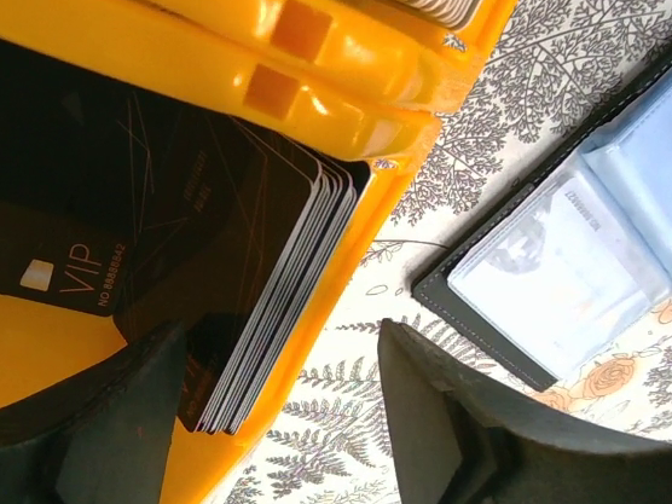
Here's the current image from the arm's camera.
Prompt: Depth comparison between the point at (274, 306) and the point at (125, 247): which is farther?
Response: point at (125, 247)

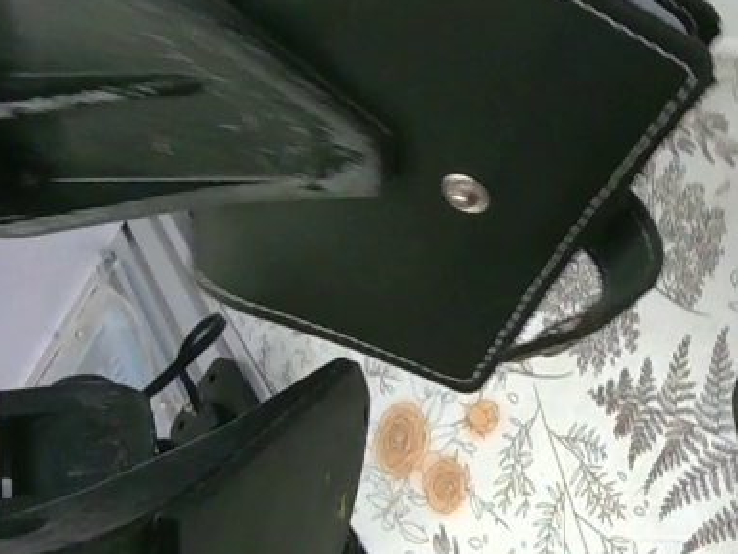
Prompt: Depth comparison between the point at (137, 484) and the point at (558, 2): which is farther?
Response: point at (558, 2)

